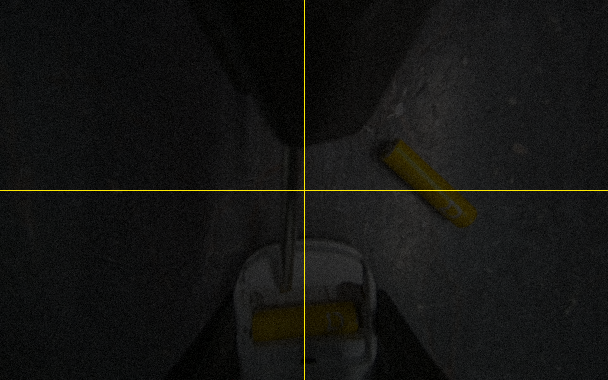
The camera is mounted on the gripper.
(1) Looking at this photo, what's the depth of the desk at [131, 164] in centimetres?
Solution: 9.1 centimetres
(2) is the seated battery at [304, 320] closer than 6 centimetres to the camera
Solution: no
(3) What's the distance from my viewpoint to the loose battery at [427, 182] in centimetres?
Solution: 8.4 centimetres
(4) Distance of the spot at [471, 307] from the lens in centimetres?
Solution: 9.9 centimetres
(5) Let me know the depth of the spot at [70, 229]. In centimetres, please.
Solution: 9.5 centimetres
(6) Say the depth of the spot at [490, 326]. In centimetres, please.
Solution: 10.0 centimetres
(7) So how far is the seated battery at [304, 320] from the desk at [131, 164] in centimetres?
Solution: 9.5 centimetres
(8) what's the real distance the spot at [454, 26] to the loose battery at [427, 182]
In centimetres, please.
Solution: 6.0 centimetres
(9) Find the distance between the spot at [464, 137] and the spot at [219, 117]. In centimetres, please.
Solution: 10.4 centimetres
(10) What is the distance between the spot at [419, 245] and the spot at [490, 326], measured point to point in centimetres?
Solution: 5.2 centimetres
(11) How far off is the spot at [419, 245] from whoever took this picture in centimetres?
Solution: 9.5 centimetres
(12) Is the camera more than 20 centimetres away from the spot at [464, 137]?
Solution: no
